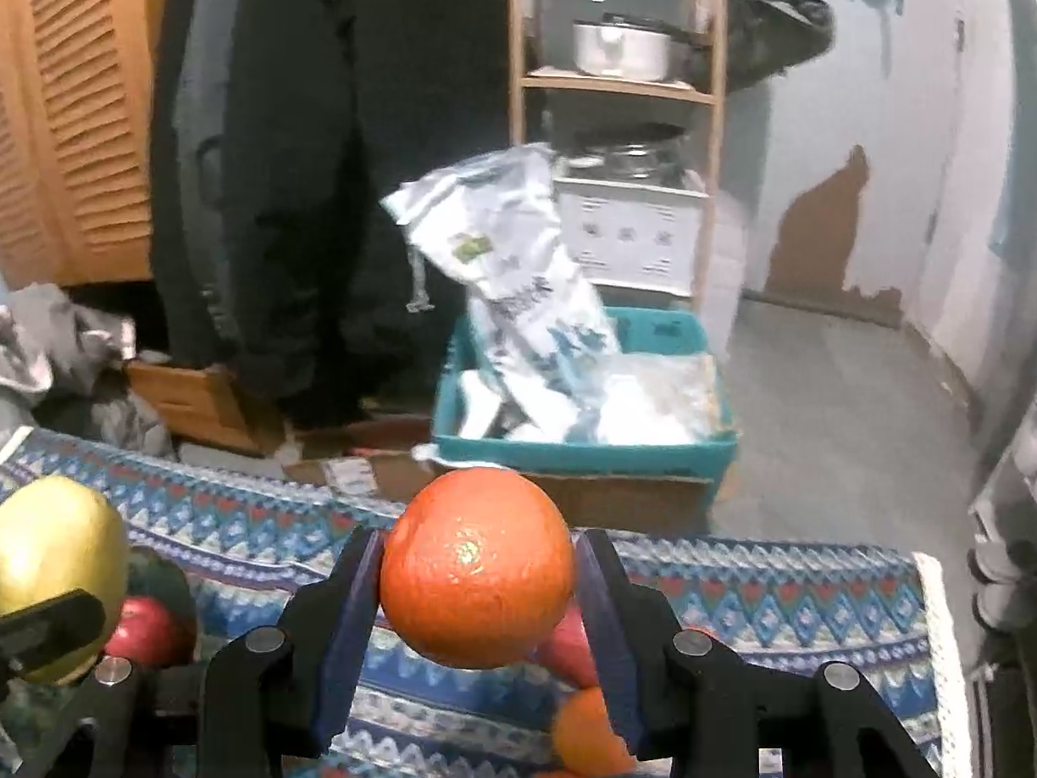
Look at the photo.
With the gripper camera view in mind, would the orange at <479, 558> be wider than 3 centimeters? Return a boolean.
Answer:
true
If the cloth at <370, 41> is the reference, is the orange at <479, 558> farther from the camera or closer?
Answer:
closer
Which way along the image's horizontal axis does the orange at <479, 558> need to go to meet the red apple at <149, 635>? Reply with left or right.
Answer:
left
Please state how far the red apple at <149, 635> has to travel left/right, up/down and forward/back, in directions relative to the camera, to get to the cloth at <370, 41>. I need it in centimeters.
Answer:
right 13.1 / up 61.2 / forward 17.1
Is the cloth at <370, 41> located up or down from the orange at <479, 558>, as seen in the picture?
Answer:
up
